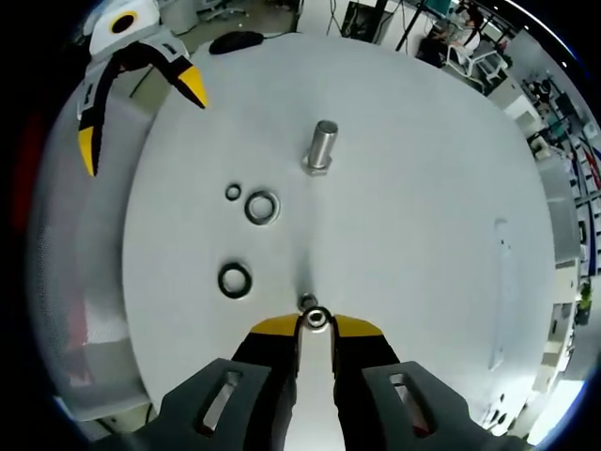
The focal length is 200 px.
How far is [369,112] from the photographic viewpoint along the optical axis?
244 mm

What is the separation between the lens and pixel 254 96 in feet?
0.751

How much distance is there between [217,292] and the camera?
17.4cm

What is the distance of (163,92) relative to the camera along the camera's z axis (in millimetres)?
222

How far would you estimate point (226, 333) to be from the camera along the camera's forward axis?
167 millimetres

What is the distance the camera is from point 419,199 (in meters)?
0.222

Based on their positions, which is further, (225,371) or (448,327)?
(448,327)

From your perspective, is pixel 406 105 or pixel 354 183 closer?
pixel 354 183

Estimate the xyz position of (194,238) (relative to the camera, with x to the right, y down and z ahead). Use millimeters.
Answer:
(-117, 9, 183)

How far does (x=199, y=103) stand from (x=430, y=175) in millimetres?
293

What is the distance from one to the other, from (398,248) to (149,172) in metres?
0.321

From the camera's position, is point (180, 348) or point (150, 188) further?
point (150, 188)

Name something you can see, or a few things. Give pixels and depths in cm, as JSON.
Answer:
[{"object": "small washer", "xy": [317, 317], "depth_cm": 12.0}]

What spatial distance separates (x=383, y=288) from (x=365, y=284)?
0.022 m

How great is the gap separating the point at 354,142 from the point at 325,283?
17.0 cm

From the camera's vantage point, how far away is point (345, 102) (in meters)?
0.242

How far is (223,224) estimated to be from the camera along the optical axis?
0.189m

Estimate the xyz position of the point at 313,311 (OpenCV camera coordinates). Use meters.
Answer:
(0.003, 0.052, 0.119)
